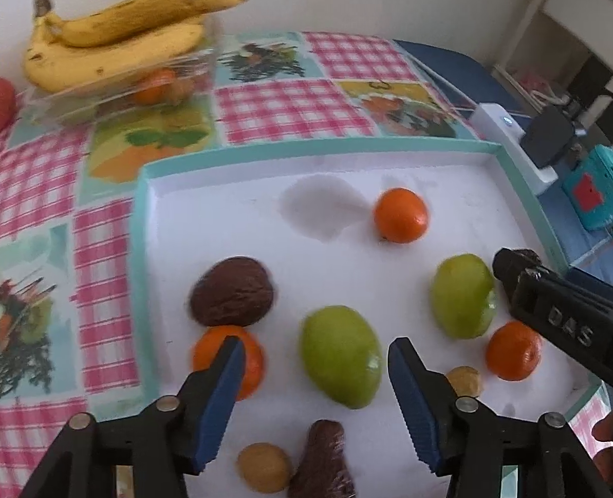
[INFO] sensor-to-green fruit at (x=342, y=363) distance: 13.2 cm
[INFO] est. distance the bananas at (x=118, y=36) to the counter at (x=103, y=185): 14.4 cm
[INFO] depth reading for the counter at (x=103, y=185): 19.1 cm
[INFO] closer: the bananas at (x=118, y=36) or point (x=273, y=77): The bananas at (x=118, y=36)
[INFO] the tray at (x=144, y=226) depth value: 16.0 cm
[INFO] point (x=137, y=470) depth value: 4.9 cm
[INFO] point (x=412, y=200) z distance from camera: 18.3 cm
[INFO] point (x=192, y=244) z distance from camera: 17.9 cm
